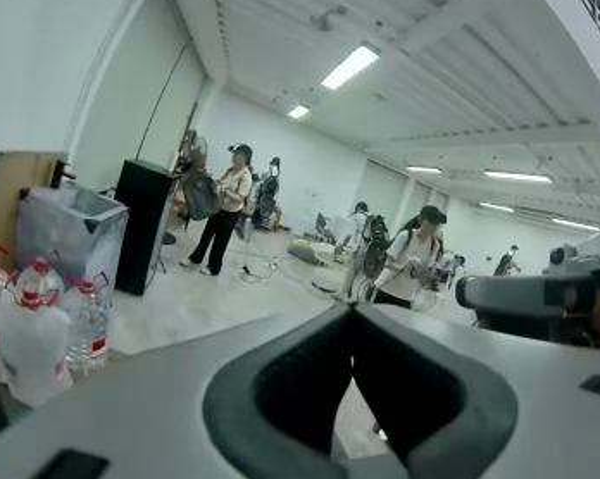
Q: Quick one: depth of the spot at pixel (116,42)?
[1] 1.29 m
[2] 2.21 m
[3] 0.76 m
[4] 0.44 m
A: [1]
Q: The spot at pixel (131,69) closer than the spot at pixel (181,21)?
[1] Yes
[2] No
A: [1]
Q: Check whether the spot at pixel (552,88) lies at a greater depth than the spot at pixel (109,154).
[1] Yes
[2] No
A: [2]
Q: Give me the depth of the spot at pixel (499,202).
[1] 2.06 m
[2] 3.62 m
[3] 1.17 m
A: [2]
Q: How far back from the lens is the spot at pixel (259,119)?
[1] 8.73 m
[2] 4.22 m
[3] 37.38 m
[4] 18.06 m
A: [2]
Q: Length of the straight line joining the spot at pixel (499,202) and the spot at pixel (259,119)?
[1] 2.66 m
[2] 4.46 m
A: [2]
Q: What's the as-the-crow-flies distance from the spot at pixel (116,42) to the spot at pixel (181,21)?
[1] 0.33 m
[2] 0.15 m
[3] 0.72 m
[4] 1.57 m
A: [4]
